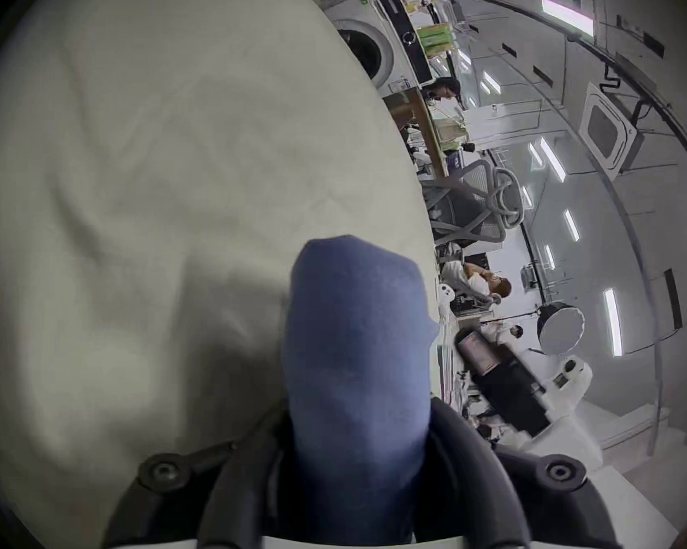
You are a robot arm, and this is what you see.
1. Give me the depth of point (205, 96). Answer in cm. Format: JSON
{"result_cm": 8.6}
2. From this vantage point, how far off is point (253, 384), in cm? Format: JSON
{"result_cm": 9.2}
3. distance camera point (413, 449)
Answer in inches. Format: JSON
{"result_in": 2.5}
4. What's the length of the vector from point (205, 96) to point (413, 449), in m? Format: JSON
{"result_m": 0.181}
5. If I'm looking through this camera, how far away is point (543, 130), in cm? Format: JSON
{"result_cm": 423.3}
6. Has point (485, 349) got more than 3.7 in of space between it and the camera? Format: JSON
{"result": true}
